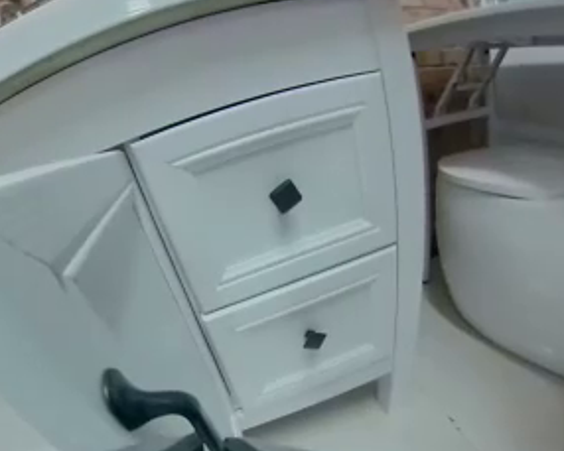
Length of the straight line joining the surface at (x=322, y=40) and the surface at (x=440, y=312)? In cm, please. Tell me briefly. About 83.3 centimeters.
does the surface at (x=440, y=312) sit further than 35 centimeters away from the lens yes
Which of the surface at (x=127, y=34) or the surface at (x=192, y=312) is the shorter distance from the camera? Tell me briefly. The surface at (x=127, y=34).
